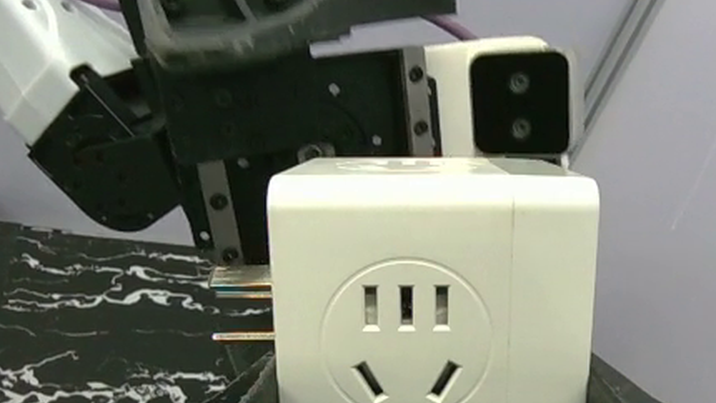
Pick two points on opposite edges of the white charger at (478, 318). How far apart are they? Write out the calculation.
Actual size ≈ 5.6 cm
Edges: (275, 318), (591, 318)
Apparent size = 591 − 275 = 316 px
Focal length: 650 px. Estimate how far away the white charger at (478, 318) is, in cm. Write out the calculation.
Depth = focal length × actual size / apparent size = 650 × 5.6 / 316 = 11.5 cm
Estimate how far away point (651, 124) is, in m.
0.85
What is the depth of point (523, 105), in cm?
26.2
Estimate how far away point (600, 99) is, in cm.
92.0
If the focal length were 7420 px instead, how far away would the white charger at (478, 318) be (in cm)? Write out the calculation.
Depth = focal length × actual size / apparent size = 7420 × 5.6 / 316 = 131.5 cm
